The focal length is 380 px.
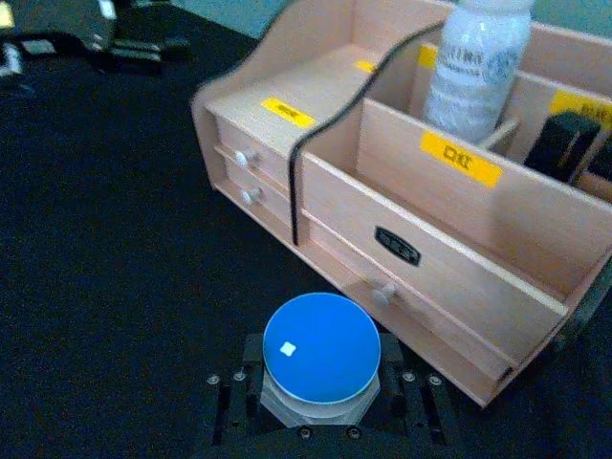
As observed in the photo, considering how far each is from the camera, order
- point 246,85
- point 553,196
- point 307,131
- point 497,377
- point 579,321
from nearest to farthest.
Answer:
point 579,321 < point 553,196 < point 497,377 < point 307,131 < point 246,85

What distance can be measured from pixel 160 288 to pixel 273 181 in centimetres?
11.4

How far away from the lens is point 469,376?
216 millimetres

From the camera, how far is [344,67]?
0.334 meters

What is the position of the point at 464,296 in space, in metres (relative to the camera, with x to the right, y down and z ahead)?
(0.081, 0.034, 0.189)

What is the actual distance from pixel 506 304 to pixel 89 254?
291 mm

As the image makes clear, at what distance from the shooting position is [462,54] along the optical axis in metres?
0.196

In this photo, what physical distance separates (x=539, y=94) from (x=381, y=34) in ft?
0.554

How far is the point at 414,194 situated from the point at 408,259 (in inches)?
2.62

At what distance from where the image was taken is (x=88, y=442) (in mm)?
205

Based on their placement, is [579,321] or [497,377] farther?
[497,377]

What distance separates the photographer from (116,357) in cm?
23.8

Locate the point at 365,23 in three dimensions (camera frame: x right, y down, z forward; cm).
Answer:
(5.8, -19.2, 34.7)

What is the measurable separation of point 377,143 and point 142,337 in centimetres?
20.3

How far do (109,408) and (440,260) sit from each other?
204 mm

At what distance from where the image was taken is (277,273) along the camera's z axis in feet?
0.923

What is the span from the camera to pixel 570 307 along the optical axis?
0.527 feet

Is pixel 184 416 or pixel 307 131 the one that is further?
pixel 307 131

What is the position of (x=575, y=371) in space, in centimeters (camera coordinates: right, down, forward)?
(16.3, 8.5, 22.3)

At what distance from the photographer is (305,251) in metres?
0.288

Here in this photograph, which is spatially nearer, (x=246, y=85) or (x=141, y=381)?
(x=141, y=381)

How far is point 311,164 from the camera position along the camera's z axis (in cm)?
23.1

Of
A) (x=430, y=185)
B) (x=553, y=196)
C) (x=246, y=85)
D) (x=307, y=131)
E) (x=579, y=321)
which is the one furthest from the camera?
(x=246, y=85)
